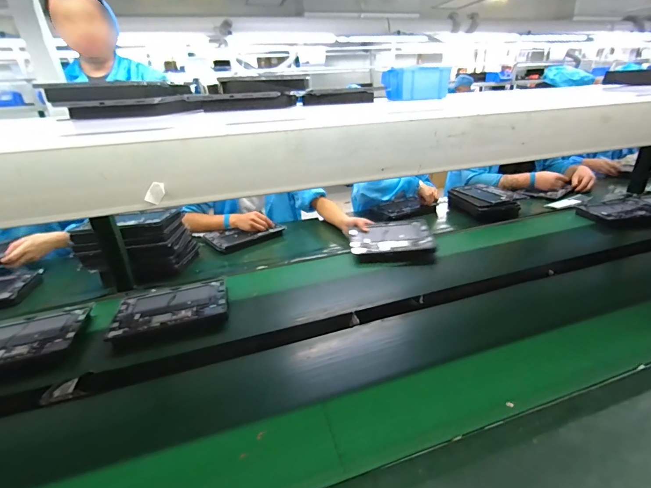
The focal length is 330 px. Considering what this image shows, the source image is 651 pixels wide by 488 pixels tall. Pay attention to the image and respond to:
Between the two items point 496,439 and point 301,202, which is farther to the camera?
point 301,202

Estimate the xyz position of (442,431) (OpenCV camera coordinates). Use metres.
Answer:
(0.183, 0.290, 0.513)

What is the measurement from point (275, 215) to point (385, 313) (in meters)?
0.798

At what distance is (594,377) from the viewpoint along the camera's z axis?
572 mm

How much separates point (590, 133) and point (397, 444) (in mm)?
479

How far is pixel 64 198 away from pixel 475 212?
1.242 m

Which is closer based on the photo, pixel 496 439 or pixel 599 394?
pixel 496 439

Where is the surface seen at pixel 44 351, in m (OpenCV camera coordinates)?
(-0.581, 0.222, 0.713)

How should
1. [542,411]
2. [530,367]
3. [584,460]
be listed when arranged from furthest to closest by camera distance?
[530,367] > [542,411] > [584,460]

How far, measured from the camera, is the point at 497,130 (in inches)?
11.88

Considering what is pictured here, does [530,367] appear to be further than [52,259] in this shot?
No

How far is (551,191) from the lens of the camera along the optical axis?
1.419m

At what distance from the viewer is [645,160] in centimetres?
129.4

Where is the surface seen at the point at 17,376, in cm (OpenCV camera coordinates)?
(-61.2, 26.3, 68.8)

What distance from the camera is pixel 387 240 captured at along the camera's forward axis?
106.4 centimetres

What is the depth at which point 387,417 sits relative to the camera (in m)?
0.545

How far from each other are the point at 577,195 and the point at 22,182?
1793 millimetres

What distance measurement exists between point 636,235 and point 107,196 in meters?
1.586

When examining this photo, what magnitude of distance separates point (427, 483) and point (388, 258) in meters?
0.640

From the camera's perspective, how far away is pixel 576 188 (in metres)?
1.436

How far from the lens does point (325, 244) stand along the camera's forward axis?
1.289 m

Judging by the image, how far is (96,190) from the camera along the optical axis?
0.234 metres

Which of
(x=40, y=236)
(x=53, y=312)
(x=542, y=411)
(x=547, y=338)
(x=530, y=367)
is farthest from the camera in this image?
(x=40, y=236)
